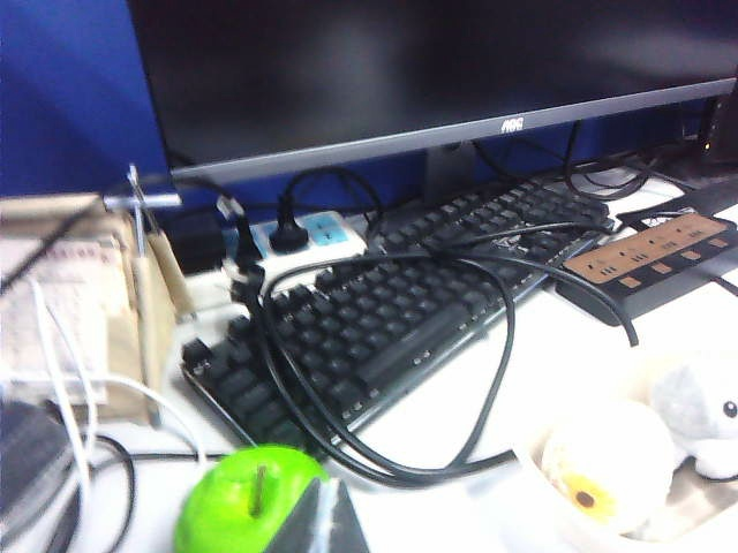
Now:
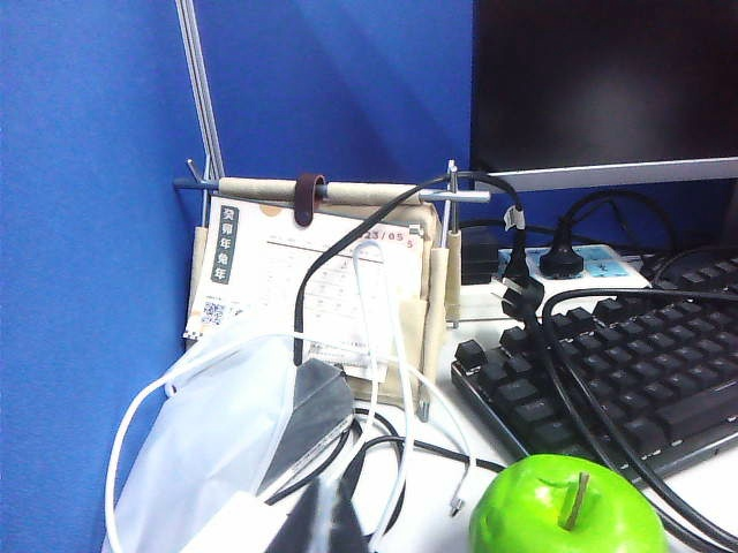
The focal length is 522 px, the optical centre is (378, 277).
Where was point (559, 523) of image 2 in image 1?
[248, 512]
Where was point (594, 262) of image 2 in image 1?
[320, 230]
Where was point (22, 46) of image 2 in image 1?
out of view
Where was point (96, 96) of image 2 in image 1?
out of view
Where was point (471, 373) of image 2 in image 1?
[198, 372]
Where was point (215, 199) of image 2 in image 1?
out of view
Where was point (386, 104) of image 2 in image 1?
[74, 89]
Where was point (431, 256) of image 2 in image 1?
[133, 266]
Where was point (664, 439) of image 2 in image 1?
[362, 395]
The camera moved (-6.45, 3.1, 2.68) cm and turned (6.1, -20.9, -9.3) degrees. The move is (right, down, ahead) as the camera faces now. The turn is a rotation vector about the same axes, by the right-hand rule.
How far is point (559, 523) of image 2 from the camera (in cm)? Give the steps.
In image 1: (248, 512)
Lens distortion: small
Corrected for the turn = (248, 512) rotated by (-6.1, 20.9, 9.3) degrees = (398, 563)
Parallax in x = 398 - 559 = -161 px
Pixels from centre = 398 - 378 = 20 px
Depth = (focal length * move right - pixels from centre * move ahead) / parallax = (522 * (-6.45) - 20 * 2.68) / (-161) = (-3366.9 - 53.6) / (-161) = -3420.5 / (-161) = 21.2 cm
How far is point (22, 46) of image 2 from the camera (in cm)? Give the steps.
In image 1: out of view, so can't triangulate
Depth ≈ 23.1 cm
